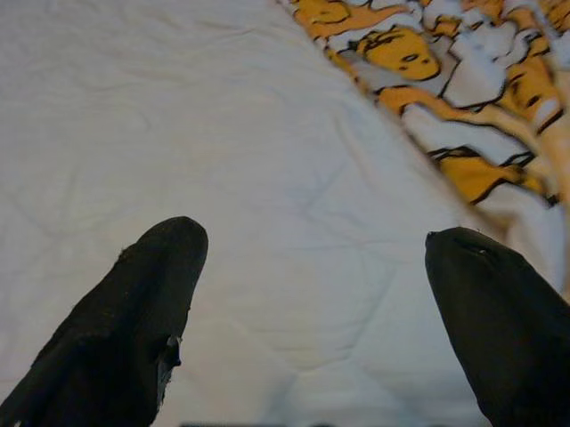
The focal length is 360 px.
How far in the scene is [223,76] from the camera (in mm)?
522

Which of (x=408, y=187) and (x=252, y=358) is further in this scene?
(x=408, y=187)

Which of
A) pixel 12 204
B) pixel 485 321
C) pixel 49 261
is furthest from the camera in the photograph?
pixel 12 204

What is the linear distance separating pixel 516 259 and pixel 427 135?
0.34 metres

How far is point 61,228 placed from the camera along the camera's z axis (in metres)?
0.33

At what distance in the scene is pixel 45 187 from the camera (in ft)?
1.22

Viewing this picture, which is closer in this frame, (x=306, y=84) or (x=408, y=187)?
(x=408, y=187)

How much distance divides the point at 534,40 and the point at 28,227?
600 mm

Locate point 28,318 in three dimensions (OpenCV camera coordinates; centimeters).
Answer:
(-19.6, 7.8, 27.3)

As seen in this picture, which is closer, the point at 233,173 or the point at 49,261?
the point at 49,261

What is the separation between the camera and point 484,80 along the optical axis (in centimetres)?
43.0

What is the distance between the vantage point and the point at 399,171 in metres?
0.36

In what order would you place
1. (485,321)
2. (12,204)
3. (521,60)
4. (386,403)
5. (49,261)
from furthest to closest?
(521,60) > (12,204) > (49,261) > (386,403) > (485,321)

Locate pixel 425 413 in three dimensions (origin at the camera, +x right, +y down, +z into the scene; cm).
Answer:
(9.3, 13.5, 24.6)

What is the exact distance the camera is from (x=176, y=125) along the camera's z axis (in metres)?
0.44

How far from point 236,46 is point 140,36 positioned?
0.19 meters

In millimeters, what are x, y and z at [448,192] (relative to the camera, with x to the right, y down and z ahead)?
(150, -21, 340)

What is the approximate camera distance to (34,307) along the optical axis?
0.916 ft

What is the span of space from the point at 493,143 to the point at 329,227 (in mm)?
186

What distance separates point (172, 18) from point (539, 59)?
0.62 m

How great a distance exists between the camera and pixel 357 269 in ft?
0.95

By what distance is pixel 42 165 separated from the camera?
398 mm

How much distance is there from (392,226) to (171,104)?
33.0 cm
